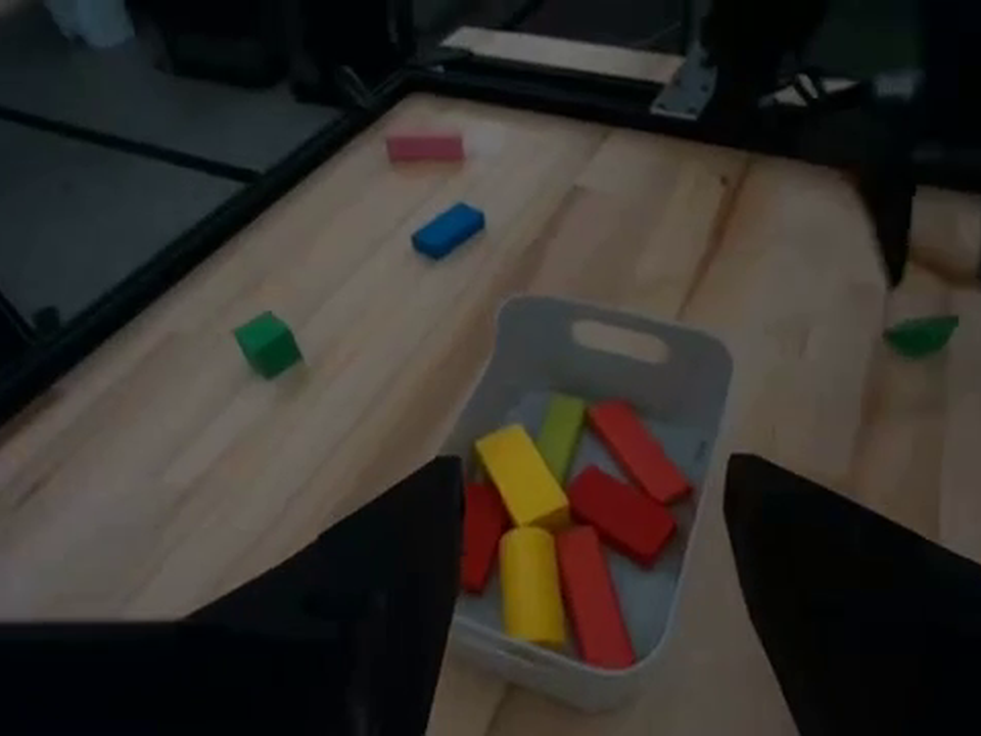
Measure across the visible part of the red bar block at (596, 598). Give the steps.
Physical size: about 2.6 cm
Edges: (566, 608), (615, 593)
Apparent size = sqrt((615 - 566)^2 + (608 - 593)^2) = 51 px
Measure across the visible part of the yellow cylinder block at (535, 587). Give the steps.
Physical size: about 2.7 cm
Edges: (503, 590), (558, 586)
Apparent size = sqrt((558 - 503)^2 + (590 - 586)^2) = 55 px
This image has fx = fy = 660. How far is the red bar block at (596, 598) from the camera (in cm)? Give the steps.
Distance from the camera = focal length * physical size / apparent size = 660 * 2.6 / 51 = 33.6 cm
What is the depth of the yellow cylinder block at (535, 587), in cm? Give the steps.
Distance from the camera = focal length * physical size / apparent size = 660 * 2.7 / 55 = 32.4 cm
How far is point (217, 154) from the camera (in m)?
2.35
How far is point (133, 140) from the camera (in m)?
2.44
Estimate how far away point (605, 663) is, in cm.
31.1
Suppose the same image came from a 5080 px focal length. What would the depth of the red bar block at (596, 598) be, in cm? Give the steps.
Distance from the camera = focal length * physical size / apparent size = 5080 * 2.6 / 51 = 259.0 cm
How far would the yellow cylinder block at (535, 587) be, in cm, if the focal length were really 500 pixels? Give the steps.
Distance from the camera = focal length * physical size / apparent size = 500 * 2.7 / 55 = 24.5 cm
